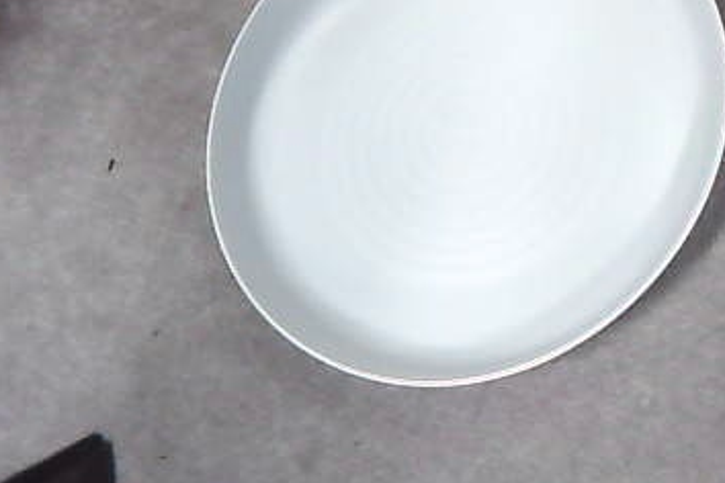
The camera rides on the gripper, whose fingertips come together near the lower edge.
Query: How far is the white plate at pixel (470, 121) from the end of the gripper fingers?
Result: 0.214 metres.
